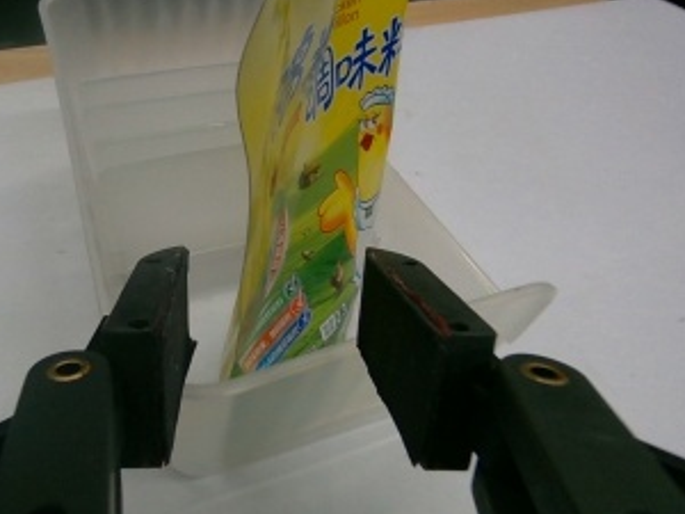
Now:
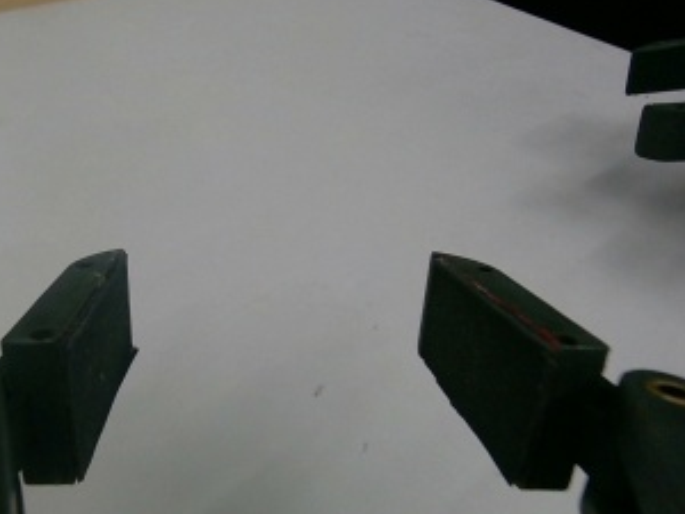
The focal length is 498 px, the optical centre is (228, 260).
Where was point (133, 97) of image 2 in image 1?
[493, 108]
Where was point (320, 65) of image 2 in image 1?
[633, 101]
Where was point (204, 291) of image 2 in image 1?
[584, 244]
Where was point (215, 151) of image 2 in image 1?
[566, 156]
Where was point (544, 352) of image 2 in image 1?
on the gripper
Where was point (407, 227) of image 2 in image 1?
out of view
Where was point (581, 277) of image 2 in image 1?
out of view
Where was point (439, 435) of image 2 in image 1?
out of view
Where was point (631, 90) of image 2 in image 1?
out of view
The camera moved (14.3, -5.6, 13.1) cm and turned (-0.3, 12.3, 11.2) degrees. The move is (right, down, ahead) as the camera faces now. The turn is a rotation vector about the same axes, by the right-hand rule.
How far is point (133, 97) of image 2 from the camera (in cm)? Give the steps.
In image 1: (493, 108)
Lens distortion: small
With the camera's turn undone = (493, 108) rotated by (0.3, -12.3, -11.2) degrees = (338, 82)
Disparity in x = 338 - 133 = 205 px
Pixels from centre = 338 - 228 = 110 px
Depth = (focal length * move right - pixels from centre * move ahead) / disparity = (498 * 14.3 - 110 * 13.1) / 205 = (7121.4 - 1441) / 205 = 5680.4 / 205 = 27.7 cm
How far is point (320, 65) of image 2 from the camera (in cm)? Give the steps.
In image 1: (633, 101)
Lens distortion: small
With the camera's turn undone = (633, 101) rotated by (0.3, -12.3, -11.2) degrees = (449, 61)
Disparity in x = 449 - 320 = 129 px
Pixels from centre = 449 - 228 = 221 px
Depth = (focal length * move right - pixels from centre * move ahead) / disparity = (498 * 14.3 - 221 * 13.1) / 129 = (7121.4 - 2895.1) / 129 = 4226.3 / 129 = 32.8 cm
